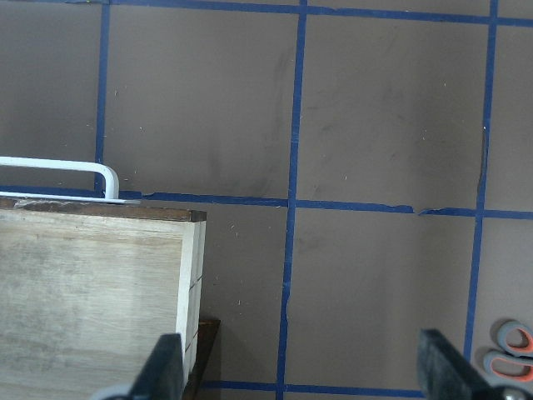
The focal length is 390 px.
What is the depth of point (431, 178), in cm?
48.6
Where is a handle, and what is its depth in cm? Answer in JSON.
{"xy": [10, 162], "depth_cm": 33.4}
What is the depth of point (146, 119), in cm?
48.2
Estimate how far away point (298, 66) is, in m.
0.478
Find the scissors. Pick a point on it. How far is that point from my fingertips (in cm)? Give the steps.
Where the fingertips would meet: pixel (296, 340), depth ≈ 16.0 cm
Scissors: pixel (519, 356), depth ≈ 49.4 cm
Forward = object depth - fingertip depth = 49.4 - 16.0 = 33.4 cm
Right of the fingertips ≈ 31.1 cm
Down from the fingertips ≈ 14.1 cm
Straight-line distance = sqrt(forward^2 + right^2 + down^2) = sqrt(33.4^2 + 31.1^2 + 14.1^2) = 47.8 cm
